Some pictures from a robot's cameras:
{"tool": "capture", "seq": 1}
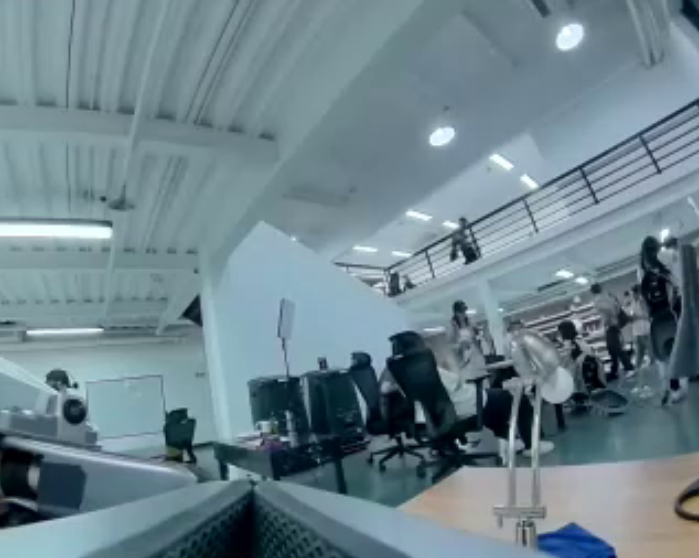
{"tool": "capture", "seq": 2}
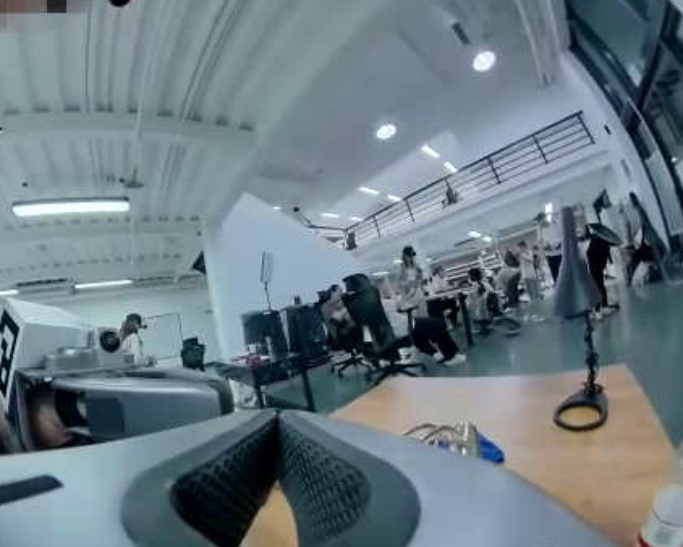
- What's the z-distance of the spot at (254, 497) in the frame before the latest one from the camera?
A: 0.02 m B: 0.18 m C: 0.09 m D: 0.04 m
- C
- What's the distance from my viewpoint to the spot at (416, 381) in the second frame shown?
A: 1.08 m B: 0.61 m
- A
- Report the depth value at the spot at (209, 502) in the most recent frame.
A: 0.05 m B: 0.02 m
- A
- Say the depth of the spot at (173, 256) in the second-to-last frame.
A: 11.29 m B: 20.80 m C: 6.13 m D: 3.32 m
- D
